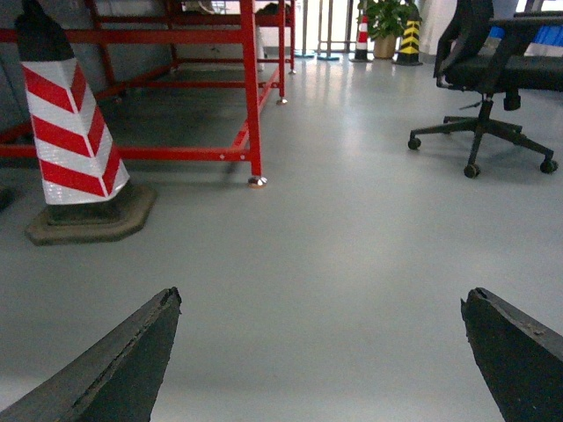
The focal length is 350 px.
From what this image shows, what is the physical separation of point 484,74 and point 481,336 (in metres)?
1.639

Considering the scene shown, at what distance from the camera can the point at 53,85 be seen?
97.9 cm

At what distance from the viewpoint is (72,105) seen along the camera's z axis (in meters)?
1.006

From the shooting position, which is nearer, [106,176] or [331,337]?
[331,337]

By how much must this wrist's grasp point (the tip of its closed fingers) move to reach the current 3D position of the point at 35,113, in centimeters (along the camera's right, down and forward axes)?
(-73.2, -32.2, 90.1)

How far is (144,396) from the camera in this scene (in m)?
0.085

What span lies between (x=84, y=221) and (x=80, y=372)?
1236 millimetres

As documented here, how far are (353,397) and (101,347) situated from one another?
70.3cm

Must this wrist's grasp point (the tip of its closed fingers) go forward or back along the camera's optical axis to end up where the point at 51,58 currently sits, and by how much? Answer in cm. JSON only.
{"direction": "forward", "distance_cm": 85.3}

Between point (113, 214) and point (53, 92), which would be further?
point (113, 214)

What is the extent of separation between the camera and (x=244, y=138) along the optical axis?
1.536 m

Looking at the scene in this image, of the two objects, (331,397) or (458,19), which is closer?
(331,397)

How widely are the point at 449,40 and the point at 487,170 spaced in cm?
62.9

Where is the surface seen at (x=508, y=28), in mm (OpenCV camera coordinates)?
(818, -708, 1306)

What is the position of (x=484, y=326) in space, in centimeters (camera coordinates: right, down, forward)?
(4.9, 2.7, 8.8)

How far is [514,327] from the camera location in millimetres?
78

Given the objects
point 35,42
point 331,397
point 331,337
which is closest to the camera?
point 331,397

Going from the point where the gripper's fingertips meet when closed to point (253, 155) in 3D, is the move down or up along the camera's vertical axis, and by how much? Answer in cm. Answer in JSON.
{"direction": "up", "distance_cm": 26.9}

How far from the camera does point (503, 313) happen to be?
8.2 cm

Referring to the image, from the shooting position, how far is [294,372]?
726 mm

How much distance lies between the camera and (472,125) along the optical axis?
1711 millimetres

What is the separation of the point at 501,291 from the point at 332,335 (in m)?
0.483

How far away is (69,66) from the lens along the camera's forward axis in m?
1.005

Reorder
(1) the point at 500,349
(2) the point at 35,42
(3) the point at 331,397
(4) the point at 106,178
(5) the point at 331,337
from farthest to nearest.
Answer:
(4) the point at 106,178 → (2) the point at 35,42 → (5) the point at 331,337 → (3) the point at 331,397 → (1) the point at 500,349

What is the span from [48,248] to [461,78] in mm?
1690

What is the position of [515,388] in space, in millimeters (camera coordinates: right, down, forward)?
(51, 38, 79)

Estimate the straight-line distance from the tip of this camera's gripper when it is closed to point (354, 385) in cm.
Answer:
68.8
